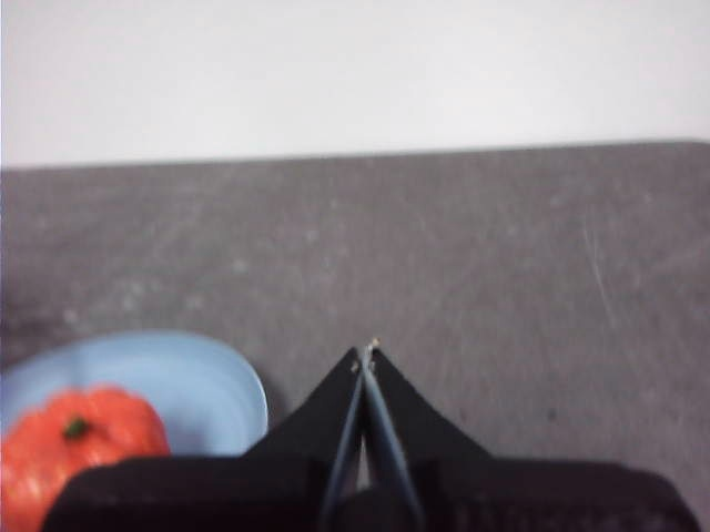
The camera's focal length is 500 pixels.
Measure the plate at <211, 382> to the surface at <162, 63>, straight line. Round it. 0.56 metres
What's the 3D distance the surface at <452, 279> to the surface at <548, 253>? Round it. 0.10 metres
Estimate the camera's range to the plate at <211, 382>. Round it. 0.34 metres
